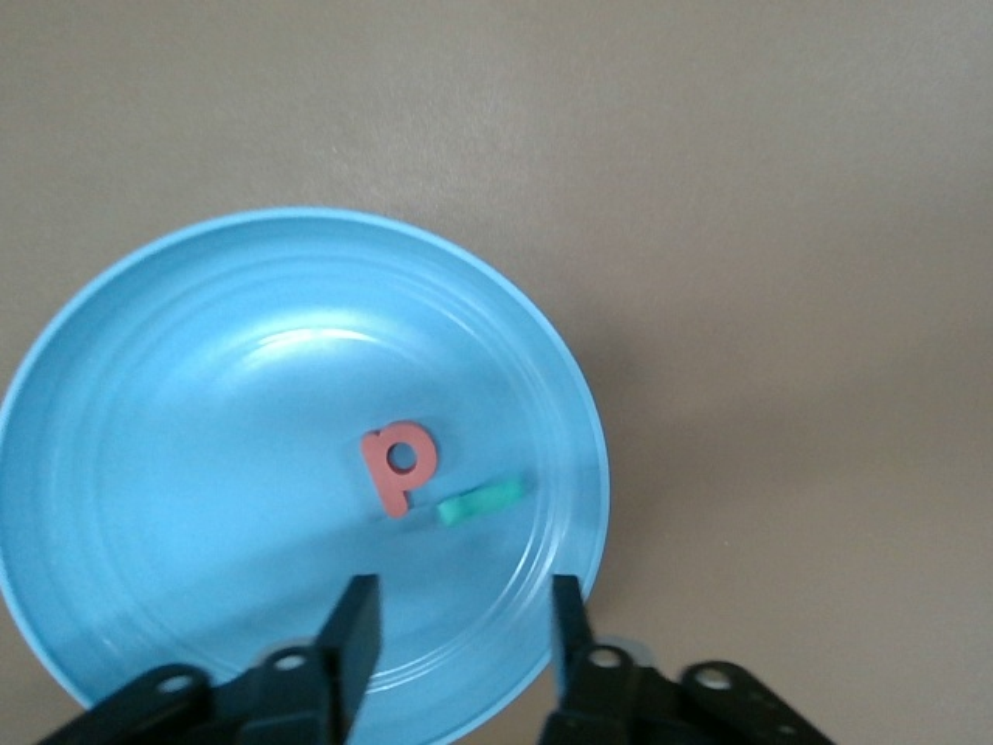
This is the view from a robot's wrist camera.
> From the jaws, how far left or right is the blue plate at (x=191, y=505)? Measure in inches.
3.9 inches to the left, roughly.
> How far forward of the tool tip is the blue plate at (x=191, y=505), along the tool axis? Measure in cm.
About 4.8 centimeters.
